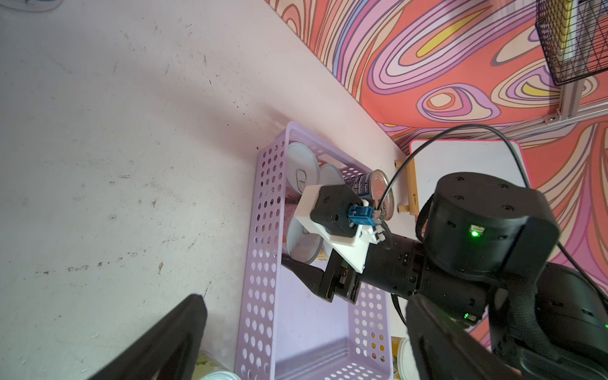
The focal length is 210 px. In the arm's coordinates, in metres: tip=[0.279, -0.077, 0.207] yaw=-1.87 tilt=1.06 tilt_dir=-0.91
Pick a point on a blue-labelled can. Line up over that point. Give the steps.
Blue-labelled can: at (363, 186)
Spot straight below the gripper: (173, 282)
Offset right in the picture ≈ 0.234 m
Offset up in the picture ≈ 0.132 m
Picture right, in the arm's axes = (cos(yaw), sin(yaw)) = (cos(-1.87), sin(-1.87)) = (-0.295, -0.956)
Picture up, in the arm's axes = (-sin(yaw), cos(yaw)) = (0.956, -0.295)
Move = offset right · picture right + offset up · picture up = 0.234 · (-0.295, -0.956) + 0.132 · (0.956, -0.295) = (0.057, -0.263) m
Target = tip + move = (0.279, -0.077) + (0.057, -0.263) = (0.336, -0.340) m
Distance to move = √(0.057² + (-0.263)²) = 0.269 m
Already lined up (within 0.02 m)? 0.269 ≥ 0.02, so no
